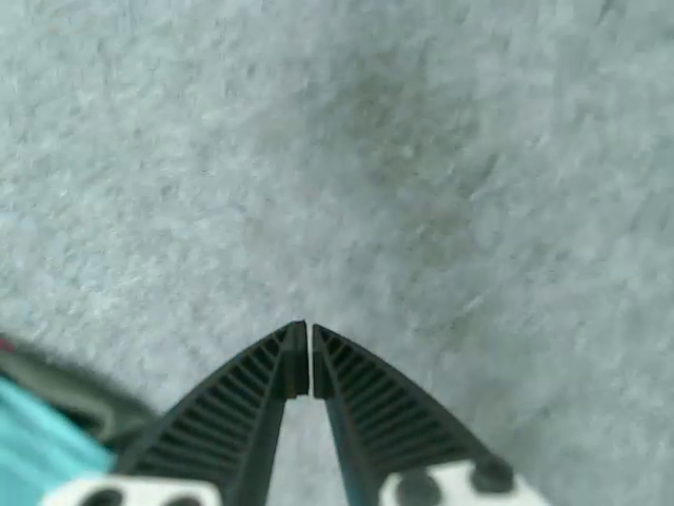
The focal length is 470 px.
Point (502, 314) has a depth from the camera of 24 centimetres.
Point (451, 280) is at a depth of 24 centimetres.
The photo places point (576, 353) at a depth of 24 centimetres.
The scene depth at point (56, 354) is 26 centimetres.
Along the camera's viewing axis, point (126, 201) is 26 centimetres out.
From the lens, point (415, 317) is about 24 centimetres away.
